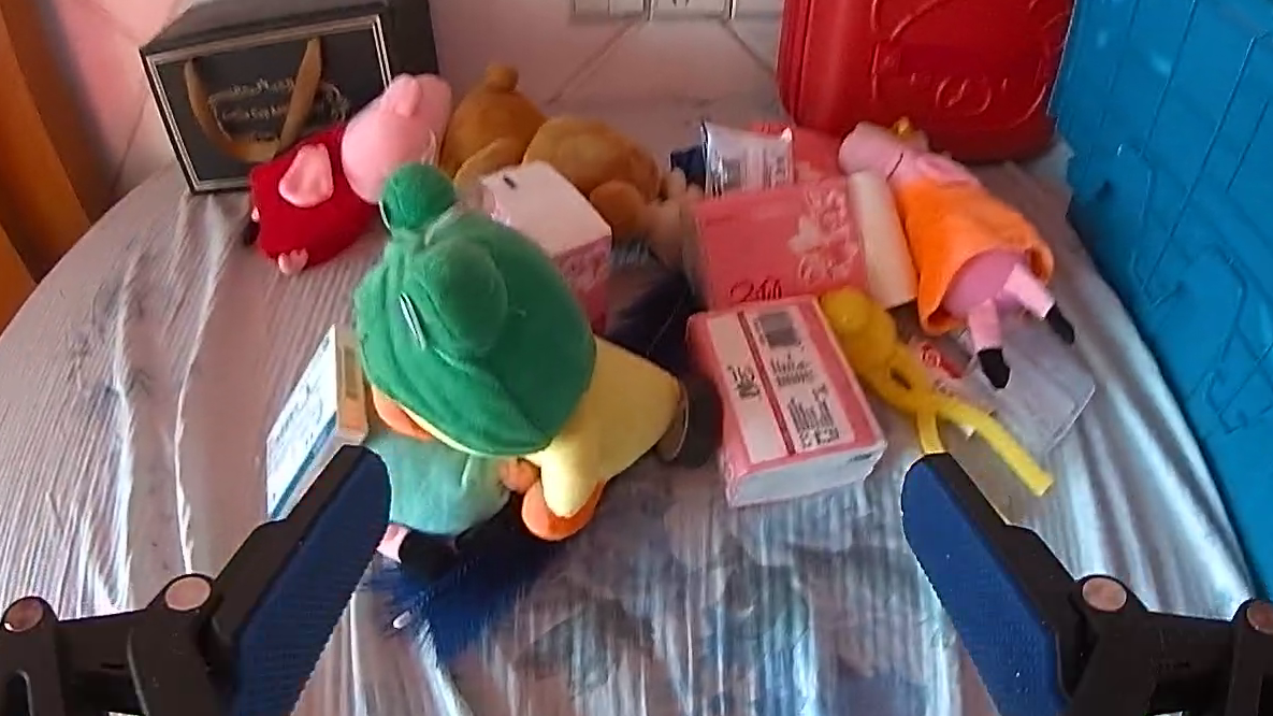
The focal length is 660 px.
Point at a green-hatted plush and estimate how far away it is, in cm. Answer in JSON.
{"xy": [472, 330], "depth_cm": 22.7}
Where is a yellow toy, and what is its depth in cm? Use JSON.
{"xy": [884, 364], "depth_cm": 39.6}
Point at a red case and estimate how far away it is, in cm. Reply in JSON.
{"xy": [938, 25], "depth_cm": 48.1}
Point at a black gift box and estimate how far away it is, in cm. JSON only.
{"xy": [263, 68], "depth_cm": 48.4}
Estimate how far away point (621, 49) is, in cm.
64.2
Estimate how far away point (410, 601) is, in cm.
29.5
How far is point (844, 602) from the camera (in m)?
0.30
